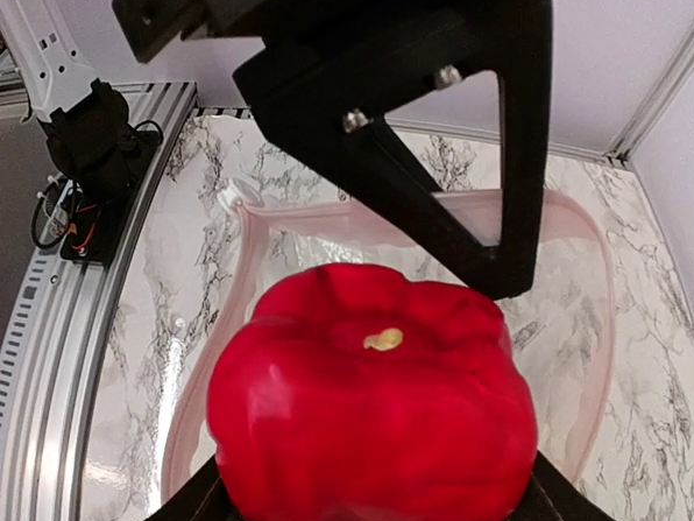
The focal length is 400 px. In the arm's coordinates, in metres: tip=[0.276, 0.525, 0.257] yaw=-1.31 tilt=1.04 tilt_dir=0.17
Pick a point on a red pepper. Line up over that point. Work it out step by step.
Red pepper: at (370, 406)
Going straight down, the gripper lands at: (367, 454)
Offset right in the image ≈ -0.005 m
Offset up in the image ≈ 0.005 m
Image right, in the arm's axes = (cos(yaw), sin(yaw)) = (cos(-1.31), sin(-1.31)) = (0.258, -0.966)
Image up, in the arm's axes = (-sin(yaw), cos(yaw)) = (0.966, 0.258)
Move = offset right * image right + offset up * image up = -0.005 * (0.258, -0.966) + 0.005 * (0.966, 0.258) = (0.004, 0.006) m
Goal = tip + move = (0.276, 0.525) + (0.004, 0.006) = (0.280, 0.531) m
Distance to move = sqrt(0.004^2 + 0.006^2) = 0.007 m
Lined up to begin with (within 0.02 m)? 0.007 < 0.02, so yes
